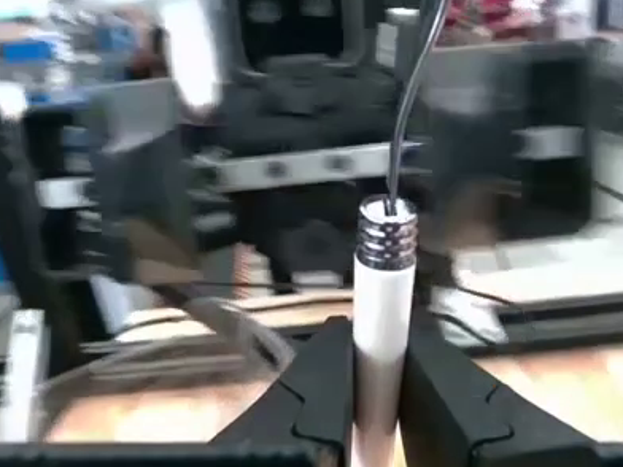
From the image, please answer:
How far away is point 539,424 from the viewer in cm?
6.2

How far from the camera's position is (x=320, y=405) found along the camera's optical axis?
0.068 m

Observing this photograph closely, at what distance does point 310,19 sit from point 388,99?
1.55 inches

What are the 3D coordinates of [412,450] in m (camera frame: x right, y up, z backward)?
(0.018, -0.038, -0.088)

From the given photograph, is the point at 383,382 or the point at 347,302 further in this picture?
the point at 347,302

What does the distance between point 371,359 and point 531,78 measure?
4.24 inches

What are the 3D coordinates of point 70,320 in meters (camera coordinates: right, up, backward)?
(-0.233, -0.084, -0.500)

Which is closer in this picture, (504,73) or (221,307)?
(504,73)

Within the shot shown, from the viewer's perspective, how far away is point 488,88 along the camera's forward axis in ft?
0.497

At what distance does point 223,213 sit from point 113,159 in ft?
0.131

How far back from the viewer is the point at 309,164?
0.552 ft

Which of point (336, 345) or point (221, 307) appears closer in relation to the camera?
point (336, 345)

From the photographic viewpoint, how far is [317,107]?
0.568 ft

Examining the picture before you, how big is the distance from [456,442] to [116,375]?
0.548m

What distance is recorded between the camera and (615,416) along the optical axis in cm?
40.8

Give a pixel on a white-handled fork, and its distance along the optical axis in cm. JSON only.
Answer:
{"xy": [377, 331], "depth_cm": 8.9}

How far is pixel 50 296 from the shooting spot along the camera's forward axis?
0.481 metres

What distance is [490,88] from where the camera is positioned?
152 mm
